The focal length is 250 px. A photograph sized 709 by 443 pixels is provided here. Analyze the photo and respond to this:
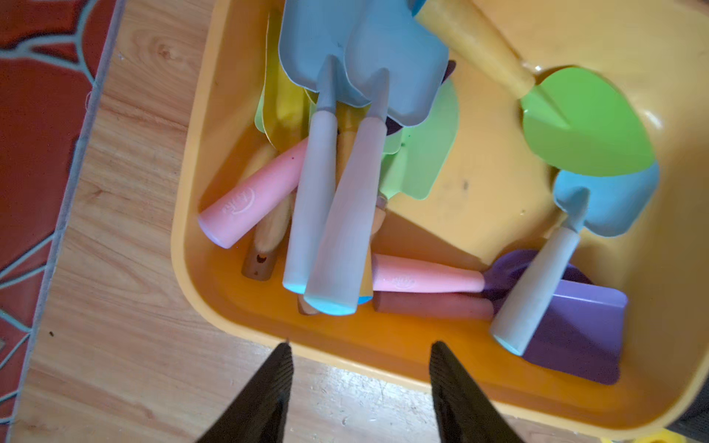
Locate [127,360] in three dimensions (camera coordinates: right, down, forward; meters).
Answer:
(-0.214, 0.127, 0.230)

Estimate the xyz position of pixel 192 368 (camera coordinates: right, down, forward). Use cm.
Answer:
(-15.5, 13.5, 23.2)

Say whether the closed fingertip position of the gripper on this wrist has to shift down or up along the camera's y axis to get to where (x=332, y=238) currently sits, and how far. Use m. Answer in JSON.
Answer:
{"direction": "up", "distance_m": 0.040}

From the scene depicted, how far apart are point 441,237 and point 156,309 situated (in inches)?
10.35

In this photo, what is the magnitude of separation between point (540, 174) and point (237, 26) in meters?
0.243

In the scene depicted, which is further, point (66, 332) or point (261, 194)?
point (66, 332)

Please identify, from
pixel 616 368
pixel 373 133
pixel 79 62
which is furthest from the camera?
pixel 79 62

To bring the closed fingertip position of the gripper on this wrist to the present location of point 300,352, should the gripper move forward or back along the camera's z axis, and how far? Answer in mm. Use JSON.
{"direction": "forward", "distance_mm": 58}

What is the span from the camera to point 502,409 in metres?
0.163

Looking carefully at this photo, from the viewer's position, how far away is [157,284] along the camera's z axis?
222 mm

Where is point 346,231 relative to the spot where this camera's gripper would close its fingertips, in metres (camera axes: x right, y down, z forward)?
(-0.006, -0.043, 0.024)

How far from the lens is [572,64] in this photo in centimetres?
18.1

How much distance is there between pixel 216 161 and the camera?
15.4 cm

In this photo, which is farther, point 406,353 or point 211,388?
point 211,388

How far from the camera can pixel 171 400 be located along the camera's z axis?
0.773 ft

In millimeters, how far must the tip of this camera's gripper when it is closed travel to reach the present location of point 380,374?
77

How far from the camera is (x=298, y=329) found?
0.162 m

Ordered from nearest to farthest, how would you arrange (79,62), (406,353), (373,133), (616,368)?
(373,133)
(406,353)
(616,368)
(79,62)

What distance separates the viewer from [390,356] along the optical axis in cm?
16.8

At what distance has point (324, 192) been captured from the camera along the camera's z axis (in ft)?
0.459

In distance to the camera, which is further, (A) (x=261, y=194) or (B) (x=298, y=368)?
(B) (x=298, y=368)

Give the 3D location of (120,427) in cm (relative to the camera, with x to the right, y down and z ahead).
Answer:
(-22.8, 19.1, 23.8)

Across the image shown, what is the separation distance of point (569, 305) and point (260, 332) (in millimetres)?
242

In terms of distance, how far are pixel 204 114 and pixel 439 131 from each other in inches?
6.10

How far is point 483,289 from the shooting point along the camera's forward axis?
8.23 inches

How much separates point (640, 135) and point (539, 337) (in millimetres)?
168

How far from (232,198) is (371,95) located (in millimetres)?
104
